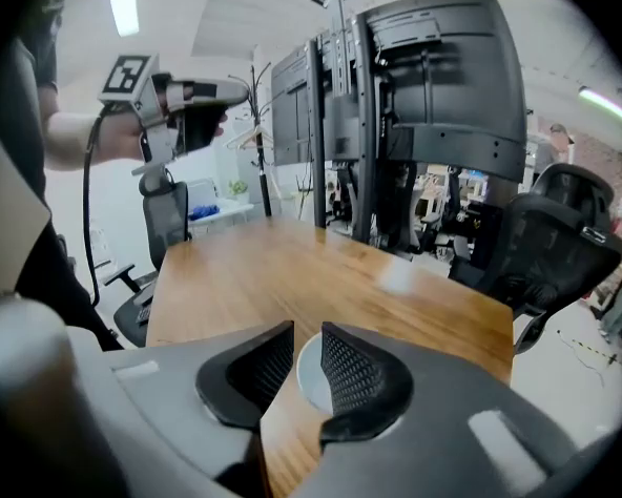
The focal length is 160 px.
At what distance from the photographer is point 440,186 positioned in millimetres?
1708

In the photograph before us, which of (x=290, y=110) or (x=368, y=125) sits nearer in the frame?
(x=368, y=125)

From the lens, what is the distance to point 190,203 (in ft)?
2.812

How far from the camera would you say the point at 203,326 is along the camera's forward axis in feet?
0.751

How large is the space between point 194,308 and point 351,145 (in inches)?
25.51

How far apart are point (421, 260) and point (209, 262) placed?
1.965 m

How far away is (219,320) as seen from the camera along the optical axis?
241 mm

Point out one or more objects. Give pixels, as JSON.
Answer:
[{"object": "tall black screen stand", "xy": [427, 112]}]

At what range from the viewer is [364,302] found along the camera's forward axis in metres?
0.270

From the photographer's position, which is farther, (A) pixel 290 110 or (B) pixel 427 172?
(B) pixel 427 172

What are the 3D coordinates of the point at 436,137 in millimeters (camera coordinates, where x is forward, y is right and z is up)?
(301, 335, 299)

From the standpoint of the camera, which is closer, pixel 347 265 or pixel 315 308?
pixel 315 308

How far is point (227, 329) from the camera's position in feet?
0.746

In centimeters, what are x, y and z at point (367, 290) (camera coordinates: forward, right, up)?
(29.6, 11.1, -8.2)

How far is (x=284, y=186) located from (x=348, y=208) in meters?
0.991

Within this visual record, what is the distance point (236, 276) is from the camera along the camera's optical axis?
0.357 metres

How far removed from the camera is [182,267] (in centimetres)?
40.4

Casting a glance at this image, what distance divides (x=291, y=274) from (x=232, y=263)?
0.185 metres
